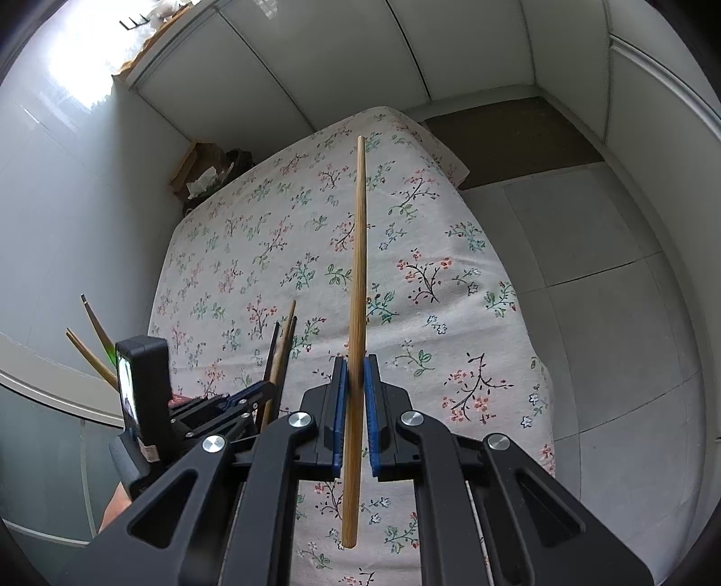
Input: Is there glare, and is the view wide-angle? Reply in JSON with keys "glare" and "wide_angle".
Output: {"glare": true, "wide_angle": true}
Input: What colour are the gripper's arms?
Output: Black
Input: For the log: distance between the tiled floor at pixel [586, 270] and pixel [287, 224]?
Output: Close to 58.6 cm.
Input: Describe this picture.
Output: A black two-fingered gripper holds a long wooden stick over a table covered with a floral cloth, with another handheld device and more sticks to the left and a grey tiled floor to the right.
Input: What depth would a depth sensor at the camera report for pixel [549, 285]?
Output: Somewhere near 46.5 cm.
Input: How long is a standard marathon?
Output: A standard marathon is about 42.195 kilometres long.
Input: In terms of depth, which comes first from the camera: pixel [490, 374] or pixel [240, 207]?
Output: Pixel [490, 374] is closer.
